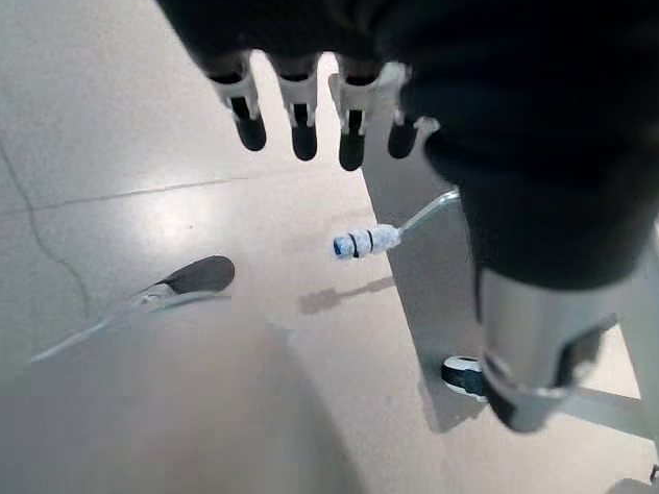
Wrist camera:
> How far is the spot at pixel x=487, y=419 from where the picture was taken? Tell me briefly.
The depth is 710 mm.
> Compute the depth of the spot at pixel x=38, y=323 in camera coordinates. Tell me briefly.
Depth: 559 mm.
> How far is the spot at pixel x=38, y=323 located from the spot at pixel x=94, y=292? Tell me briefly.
I get 96 mm.
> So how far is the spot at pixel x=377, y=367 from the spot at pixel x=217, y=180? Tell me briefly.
roughly 516 mm
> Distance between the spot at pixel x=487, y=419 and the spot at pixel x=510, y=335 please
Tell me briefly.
Approximately 792 mm.
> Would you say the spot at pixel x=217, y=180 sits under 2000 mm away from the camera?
yes
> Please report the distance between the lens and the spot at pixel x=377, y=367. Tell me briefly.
Its depth is about 675 mm.
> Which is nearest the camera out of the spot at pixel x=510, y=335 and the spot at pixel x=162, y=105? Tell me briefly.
The closer one is the spot at pixel x=510, y=335.
